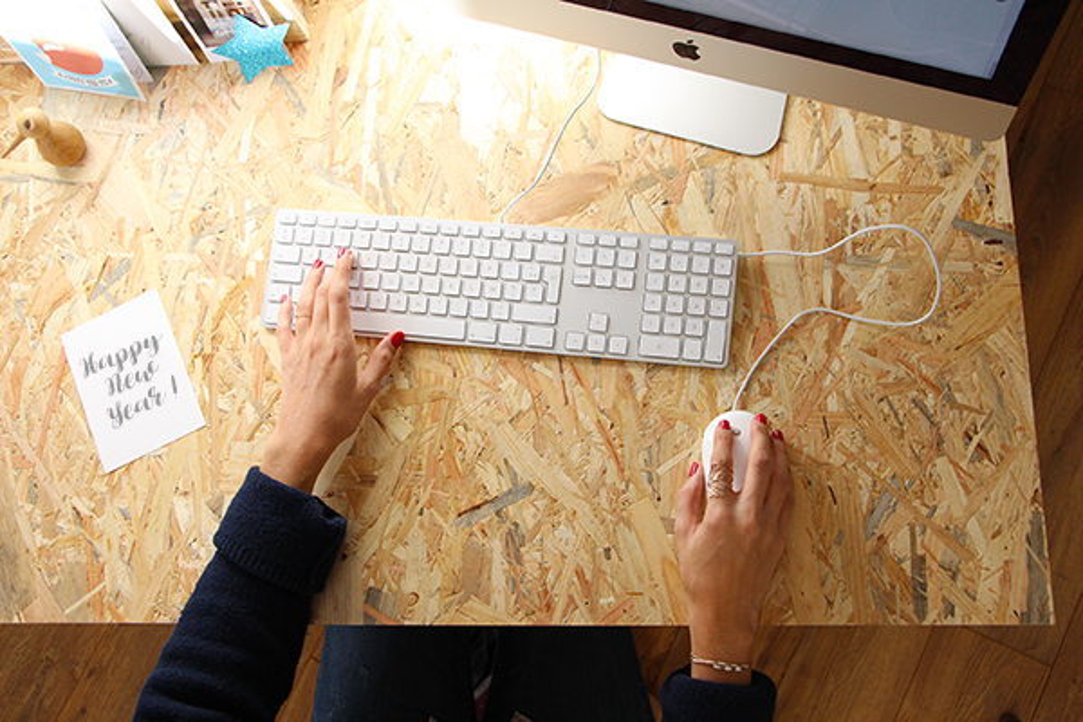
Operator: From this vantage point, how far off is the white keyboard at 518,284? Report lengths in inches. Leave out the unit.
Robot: 28.6
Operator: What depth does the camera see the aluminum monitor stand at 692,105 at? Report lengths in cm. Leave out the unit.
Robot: 75.4
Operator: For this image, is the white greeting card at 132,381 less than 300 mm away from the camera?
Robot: Nope.
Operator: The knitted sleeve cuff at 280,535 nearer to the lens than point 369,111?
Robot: Yep.
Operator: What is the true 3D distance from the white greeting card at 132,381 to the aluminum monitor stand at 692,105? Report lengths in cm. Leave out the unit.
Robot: 59.4
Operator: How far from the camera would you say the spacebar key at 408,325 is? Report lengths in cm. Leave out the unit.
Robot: 72.4
